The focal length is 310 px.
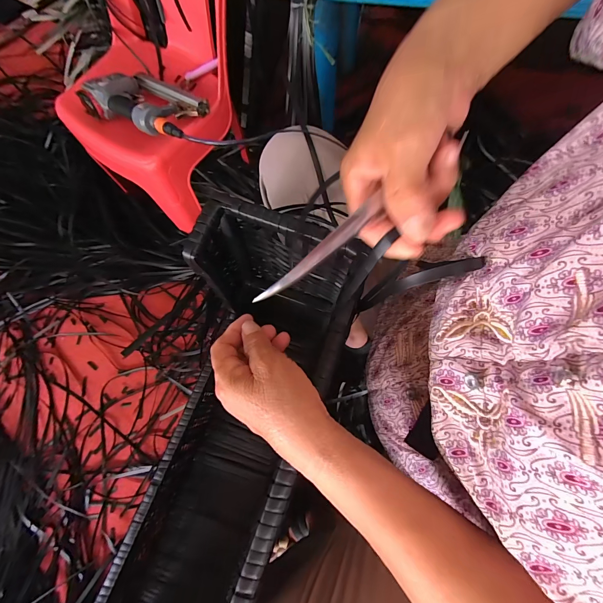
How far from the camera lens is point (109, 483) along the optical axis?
2.347 feet

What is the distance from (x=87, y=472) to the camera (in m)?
0.728

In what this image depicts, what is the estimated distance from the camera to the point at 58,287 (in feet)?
2.892

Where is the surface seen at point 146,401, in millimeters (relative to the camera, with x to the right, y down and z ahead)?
(-394, 254, 787)

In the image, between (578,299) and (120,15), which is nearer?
(578,299)

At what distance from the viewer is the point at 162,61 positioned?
2.511ft

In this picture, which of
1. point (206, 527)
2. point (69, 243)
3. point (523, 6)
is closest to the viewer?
point (523, 6)

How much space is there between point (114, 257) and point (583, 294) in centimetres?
99.7

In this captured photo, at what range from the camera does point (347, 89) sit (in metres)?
1.169

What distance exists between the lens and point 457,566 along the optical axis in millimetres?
207

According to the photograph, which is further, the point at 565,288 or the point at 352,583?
the point at 352,583

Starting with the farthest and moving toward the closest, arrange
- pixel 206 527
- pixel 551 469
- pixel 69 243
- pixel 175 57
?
pixel 69 243
pixel 175 57
pixel 206 527
pixel 551 469

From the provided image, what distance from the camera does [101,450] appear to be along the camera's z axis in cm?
74.7

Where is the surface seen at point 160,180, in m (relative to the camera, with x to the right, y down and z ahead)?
(-0.307, -0.263, 0.675)

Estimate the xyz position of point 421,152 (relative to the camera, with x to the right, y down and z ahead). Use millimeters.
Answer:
(70, -87, 181)

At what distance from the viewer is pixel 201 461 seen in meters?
0.690

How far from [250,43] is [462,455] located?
917 millimetres

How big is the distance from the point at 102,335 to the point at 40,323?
0.189 meters

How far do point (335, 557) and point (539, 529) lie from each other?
0.239 m

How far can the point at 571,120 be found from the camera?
1.031 metres

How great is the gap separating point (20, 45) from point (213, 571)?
2029 millimetres

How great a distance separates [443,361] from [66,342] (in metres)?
0.962

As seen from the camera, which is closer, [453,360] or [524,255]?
[524,255]
